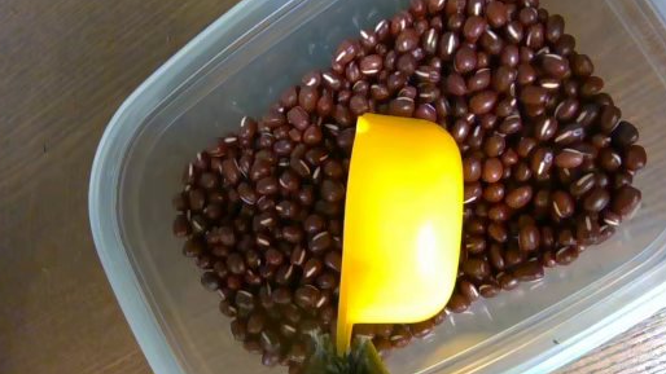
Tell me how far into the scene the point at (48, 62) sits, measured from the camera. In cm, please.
~22.7 cm
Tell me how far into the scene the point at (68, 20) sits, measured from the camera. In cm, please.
~22.5 cm
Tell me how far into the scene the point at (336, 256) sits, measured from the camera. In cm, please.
~13.1 cm
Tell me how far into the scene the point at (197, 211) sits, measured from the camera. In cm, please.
~14.4 cm
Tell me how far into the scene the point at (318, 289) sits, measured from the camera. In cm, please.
~13.4 cm
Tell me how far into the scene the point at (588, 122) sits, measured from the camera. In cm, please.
~11.8 cm
